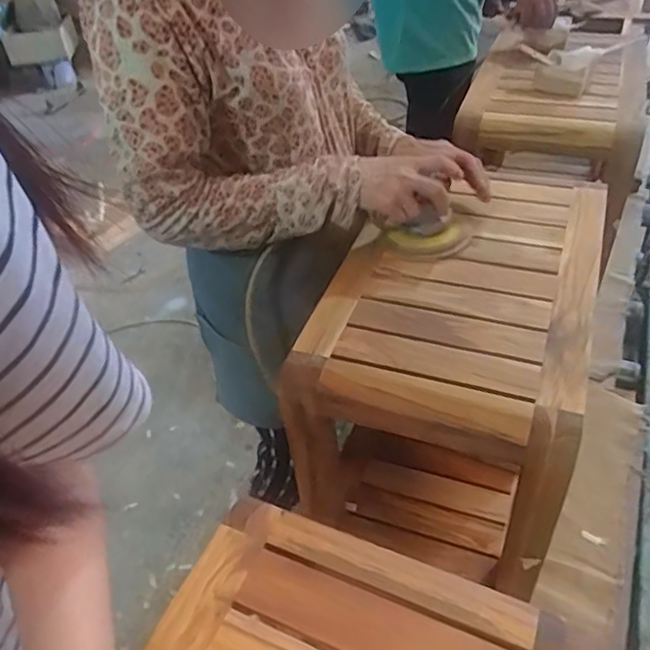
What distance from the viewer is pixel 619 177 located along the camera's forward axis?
3.306 feet

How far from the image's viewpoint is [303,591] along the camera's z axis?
462 millimetres

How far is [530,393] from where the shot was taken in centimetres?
58.1

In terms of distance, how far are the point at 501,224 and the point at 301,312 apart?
0.979 ft

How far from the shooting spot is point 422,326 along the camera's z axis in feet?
2.207

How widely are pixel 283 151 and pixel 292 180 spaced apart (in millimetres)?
44

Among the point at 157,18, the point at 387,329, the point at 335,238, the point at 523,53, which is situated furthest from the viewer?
the point at 523,53

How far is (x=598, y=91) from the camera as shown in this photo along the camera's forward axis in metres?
1.082

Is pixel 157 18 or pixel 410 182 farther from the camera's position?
pixel 410 182

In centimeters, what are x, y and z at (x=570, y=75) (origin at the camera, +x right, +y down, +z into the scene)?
(45.3, -46.0, 110.1)

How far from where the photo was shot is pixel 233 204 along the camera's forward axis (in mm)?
690

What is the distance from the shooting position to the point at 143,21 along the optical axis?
578 mm

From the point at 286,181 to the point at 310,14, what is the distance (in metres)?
0.578

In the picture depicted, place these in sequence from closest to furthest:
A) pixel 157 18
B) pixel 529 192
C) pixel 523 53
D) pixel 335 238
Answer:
pixel 157 18
pixel 335 238
pixel 529 192
pixel 523 53

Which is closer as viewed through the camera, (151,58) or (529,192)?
(151,58)

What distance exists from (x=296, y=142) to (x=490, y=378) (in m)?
0.360

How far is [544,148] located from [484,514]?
62.4cm

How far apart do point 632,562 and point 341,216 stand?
708 millimetres

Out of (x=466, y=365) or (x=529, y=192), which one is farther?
(x=529, y=192)

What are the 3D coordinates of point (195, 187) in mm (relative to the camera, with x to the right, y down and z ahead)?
(-147, -156, 677)

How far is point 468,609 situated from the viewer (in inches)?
17.32

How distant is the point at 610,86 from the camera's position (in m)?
1.079

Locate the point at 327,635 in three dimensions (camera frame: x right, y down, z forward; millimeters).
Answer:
(2, 227, 437)
